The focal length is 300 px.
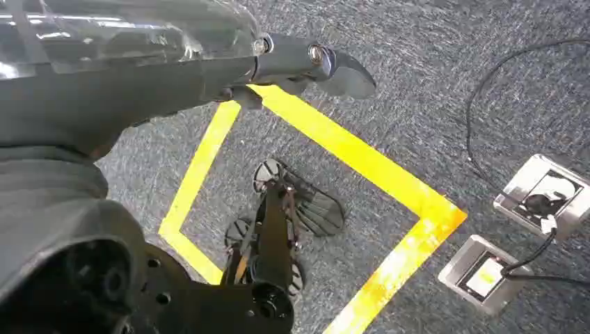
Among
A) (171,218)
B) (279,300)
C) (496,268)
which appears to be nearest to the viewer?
(279,300)

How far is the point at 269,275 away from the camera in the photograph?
0.954 feet

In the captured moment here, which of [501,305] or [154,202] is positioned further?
[154,202]

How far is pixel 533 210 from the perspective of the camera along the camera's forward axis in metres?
0.42

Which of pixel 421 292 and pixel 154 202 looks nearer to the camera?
pixel 421 292

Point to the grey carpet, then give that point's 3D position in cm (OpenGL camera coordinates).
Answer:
[418, 83], at (18.8, 12.9, -45.6)

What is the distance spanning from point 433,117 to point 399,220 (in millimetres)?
168

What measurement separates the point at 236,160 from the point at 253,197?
0.259ft

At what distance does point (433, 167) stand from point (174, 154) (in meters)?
0.51

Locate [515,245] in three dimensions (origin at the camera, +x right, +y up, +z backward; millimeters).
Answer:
(320, -110, -432)

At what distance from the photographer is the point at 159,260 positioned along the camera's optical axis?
18.6 cm

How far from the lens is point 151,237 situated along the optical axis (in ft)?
2.30

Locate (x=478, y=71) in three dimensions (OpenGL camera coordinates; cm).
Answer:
(26.3, 14.0, -42.9)

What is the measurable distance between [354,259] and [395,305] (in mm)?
97

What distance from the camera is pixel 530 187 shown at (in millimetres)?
417

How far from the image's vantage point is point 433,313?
1.558 feet

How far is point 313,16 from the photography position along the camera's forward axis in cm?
50.2

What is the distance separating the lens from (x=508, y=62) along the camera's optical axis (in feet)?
1.37
